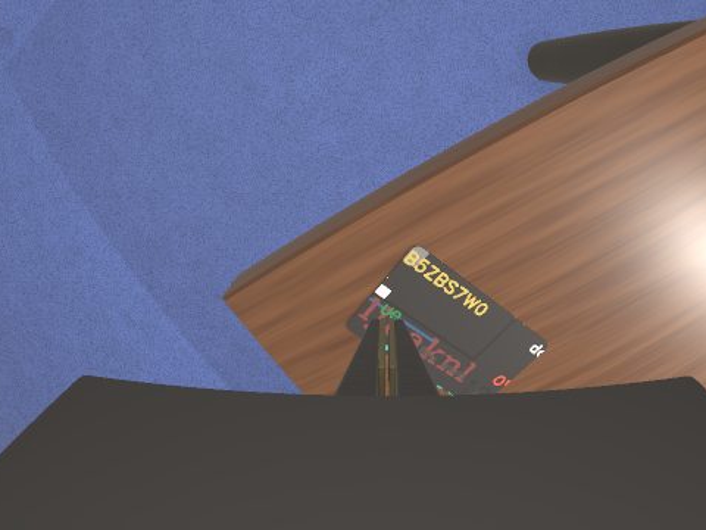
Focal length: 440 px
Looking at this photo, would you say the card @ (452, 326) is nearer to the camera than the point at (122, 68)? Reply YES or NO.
YES
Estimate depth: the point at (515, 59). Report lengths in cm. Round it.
81 cm
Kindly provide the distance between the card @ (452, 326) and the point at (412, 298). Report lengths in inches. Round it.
1 in
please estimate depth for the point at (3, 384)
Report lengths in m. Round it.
1.49 m
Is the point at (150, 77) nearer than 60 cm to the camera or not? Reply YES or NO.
NO
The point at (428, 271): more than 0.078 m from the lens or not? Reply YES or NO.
YES
